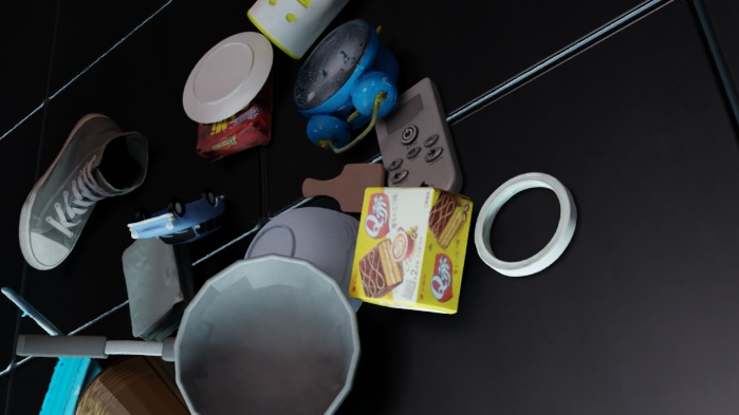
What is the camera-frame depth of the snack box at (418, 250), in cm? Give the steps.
Edges: (423, 187), (402, 309)
Real span across the line of sight ~ 11.1 cm
Apparent span = sqrt((423 - 402)**2 + (309 - 187)**2) = 124 px
Focal length ~ 970 px
Distance = focal length * real span / apparent span = 970 * 11.1 / 124 = 86.8 cm
